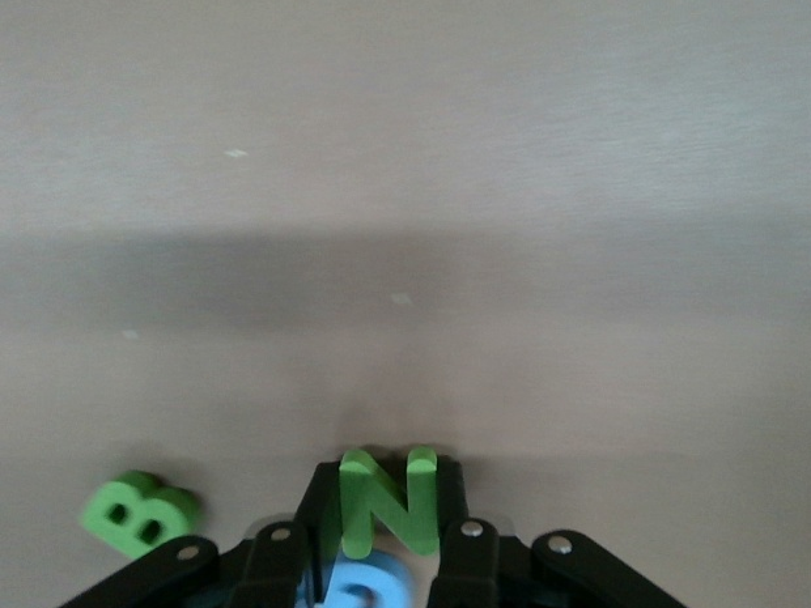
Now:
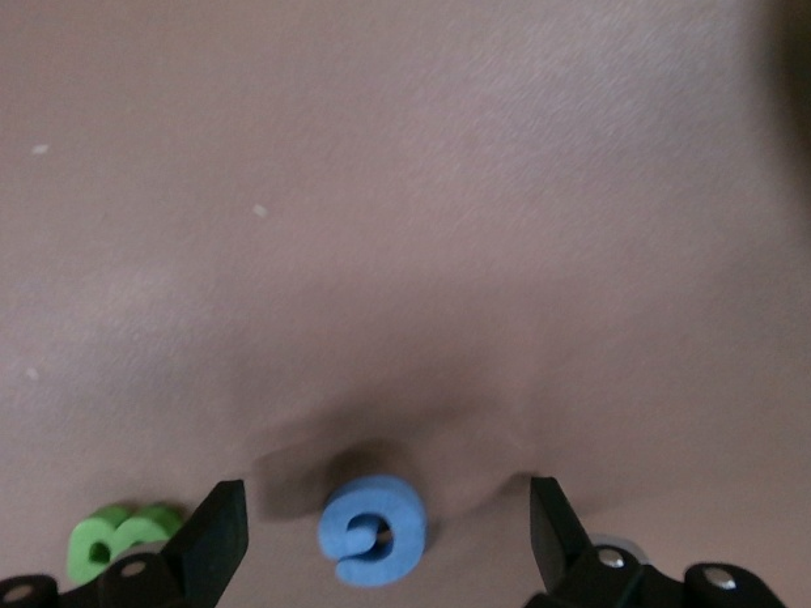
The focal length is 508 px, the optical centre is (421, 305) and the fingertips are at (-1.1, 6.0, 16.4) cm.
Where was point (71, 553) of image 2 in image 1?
[92, 510]
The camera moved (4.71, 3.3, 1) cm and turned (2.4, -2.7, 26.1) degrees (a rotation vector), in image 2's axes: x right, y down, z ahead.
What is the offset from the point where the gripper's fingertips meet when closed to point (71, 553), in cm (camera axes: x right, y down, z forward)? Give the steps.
Match in image 1: (92, 510)
Lens distortion: small
Without the rotation = (92, 510) rotated by (-2.4, 2.7, -26.1) degrees = (244, 649)
Shift in x = 244 - 71 = 173 px
Pixels from centre = 244 - 421 = -177 px
Depth = (focal length * move right - pixels from centre * move ahead) / shift = (508 * 4.71 - (-177) * 1) / 173 = (2392.68 - (-177)) / 173 = 2569.68 / 173 = 14.9 cm
Right of the camera ~ -10.4 cm
Down from the camera ~ 7.4 cm
Offset = (right, down, depth) - fingertips = (-10.4, 7.4, 14.9) - (-1.1, 6.0, 16.4) = (-9.3, 1.4, -1.5) cm
Would closing now pinch that exact spot? no
